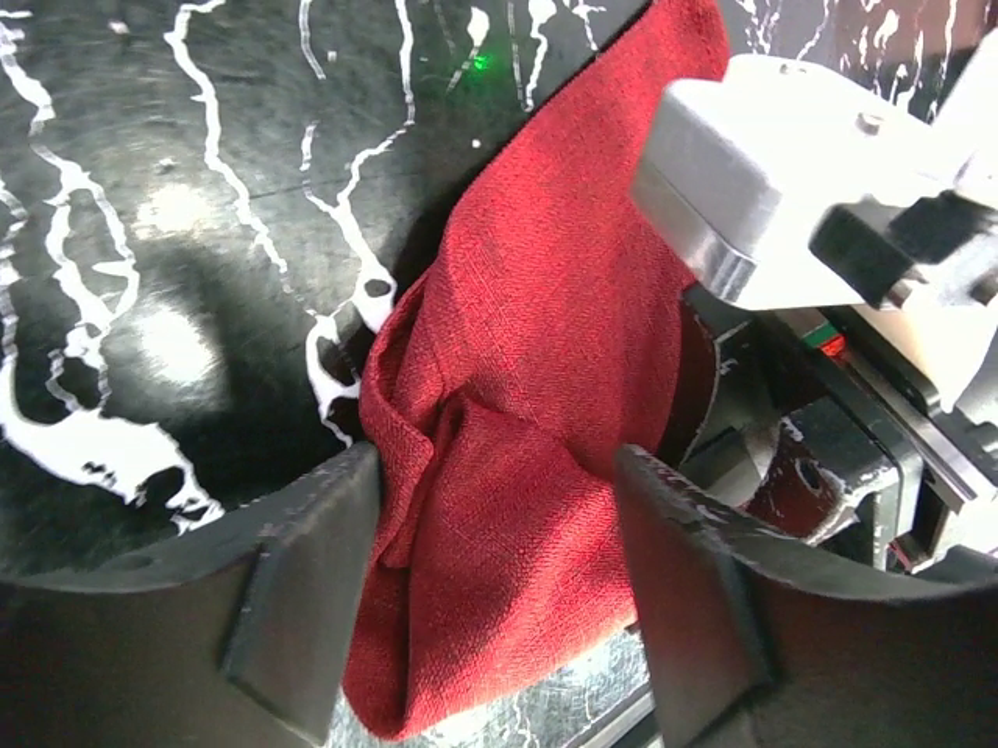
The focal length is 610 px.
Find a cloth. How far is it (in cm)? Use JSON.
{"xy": [524, 359], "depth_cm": 16.2}
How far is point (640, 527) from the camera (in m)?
0.13
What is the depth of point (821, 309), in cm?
14.1
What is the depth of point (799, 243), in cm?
9.2
